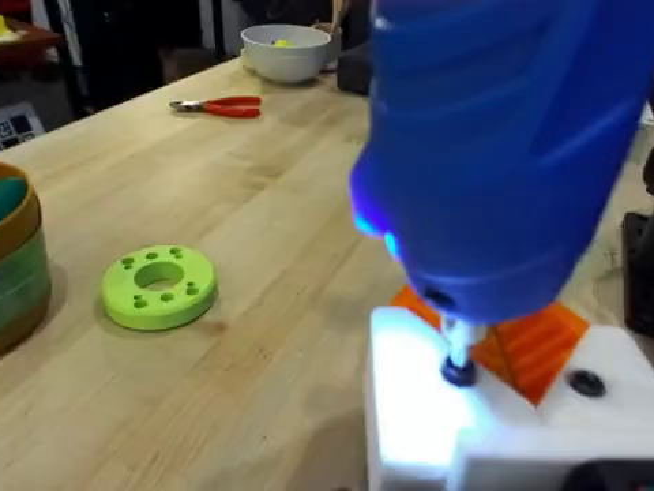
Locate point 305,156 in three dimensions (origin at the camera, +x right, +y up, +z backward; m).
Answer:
(-0.027, 0.115, -0.644)

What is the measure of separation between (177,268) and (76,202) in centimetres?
18.5

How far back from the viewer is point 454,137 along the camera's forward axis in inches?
3.08

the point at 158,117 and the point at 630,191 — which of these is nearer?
the point at 630,191

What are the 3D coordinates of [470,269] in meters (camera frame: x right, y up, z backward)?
(0.027, -0.004, -0.091)

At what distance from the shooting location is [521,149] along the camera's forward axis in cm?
7.5

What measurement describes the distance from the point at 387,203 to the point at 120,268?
36.6 centimetres

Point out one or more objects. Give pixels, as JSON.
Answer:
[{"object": "white holder", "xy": [488, 409]}]

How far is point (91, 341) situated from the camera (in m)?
0.373

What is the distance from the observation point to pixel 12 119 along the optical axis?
1536 millimetres

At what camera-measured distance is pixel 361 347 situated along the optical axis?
37.8 cm

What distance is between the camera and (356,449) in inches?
12.16

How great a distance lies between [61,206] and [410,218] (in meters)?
0.518

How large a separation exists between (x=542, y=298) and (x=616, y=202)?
0.570 meters

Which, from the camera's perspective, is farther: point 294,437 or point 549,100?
point 294,437

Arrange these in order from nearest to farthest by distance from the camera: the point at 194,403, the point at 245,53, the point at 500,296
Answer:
1. the point at 500,296
2. the point at 194,403
3. the point at 245,53

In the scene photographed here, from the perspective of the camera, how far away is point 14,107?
155.0 centimetres

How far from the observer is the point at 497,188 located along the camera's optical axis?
79 mm
